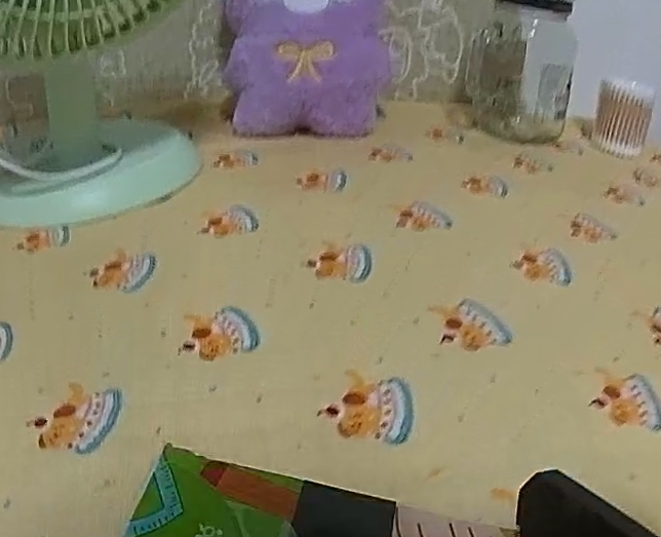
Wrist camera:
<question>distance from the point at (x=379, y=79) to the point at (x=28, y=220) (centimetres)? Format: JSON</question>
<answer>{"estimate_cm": 29.9}</answer>
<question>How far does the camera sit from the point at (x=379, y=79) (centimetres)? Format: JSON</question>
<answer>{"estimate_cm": 52.0}</answer>
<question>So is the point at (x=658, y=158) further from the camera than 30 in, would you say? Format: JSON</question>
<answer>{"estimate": false}</answer>
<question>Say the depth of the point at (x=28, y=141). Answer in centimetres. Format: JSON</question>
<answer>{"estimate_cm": 43.6}</answer>
